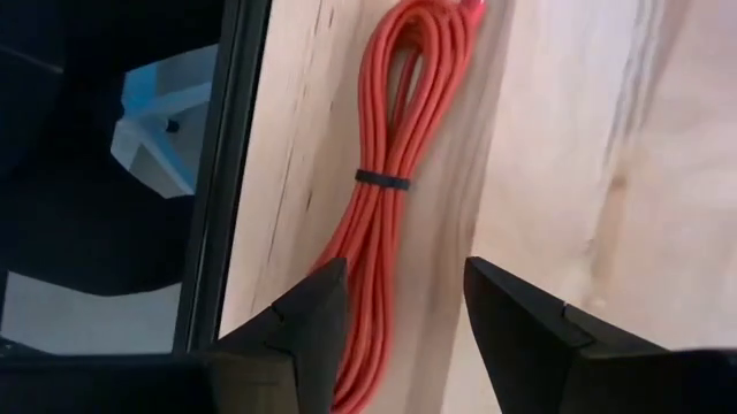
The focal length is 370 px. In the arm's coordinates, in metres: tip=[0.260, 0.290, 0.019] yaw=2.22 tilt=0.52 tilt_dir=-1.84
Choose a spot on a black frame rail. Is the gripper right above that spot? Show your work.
Black frame rail: at (220, 173)
Spot straight below the gripper: (427, 263)
Gap right in the picture ~ -0.082 m
Gap up in the picture ~ 0.034 m
Picture right, in the arm's axes = (cos(yaw), sin(yaw)) = (cos(2.22), sin(2.22)) = (-0.605, 0.797)
Picture up, in the arm's axes = (-sin(yaw), cos(yaw)) = (-0.797, -0.605)
Move = gap right * picture right + gap up * picture up = -0.082 * (-0.605, 0.797) + 0.034 * (-0.797, -0.605) = (0.023, -0.086) m
New position = tip + move = (0.260, 0.290) + (0.023, -0.086) = (0.283, 0.204) m
Length of the move = sqrt(0.023**2 + (-0.086)**2) = 0.089 m
Lined up (within 0.02 m)? 0.089 >= 0.02, so no
